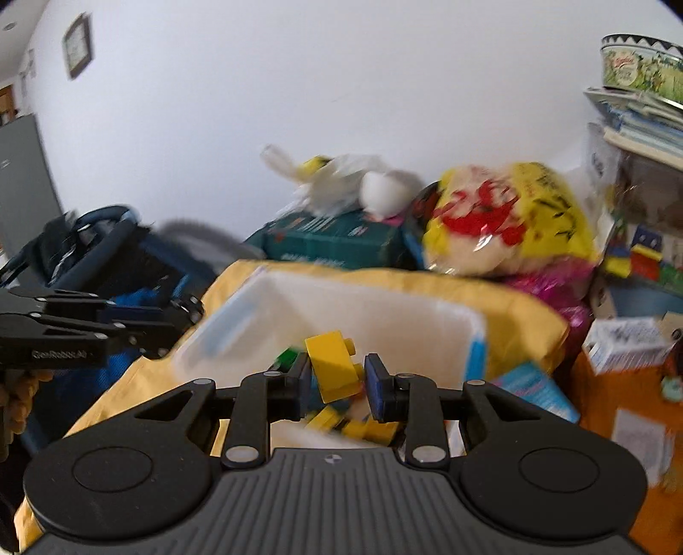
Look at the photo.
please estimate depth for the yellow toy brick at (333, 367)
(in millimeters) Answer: approximately 133 millimeters
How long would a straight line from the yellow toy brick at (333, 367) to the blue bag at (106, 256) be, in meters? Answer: approximately 0.671 meters
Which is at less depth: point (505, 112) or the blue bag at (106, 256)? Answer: point (505, 112)
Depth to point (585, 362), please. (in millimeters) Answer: approximately 304 millimeters
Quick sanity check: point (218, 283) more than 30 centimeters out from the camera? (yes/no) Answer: yes
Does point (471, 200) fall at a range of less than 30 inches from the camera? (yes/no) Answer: yes
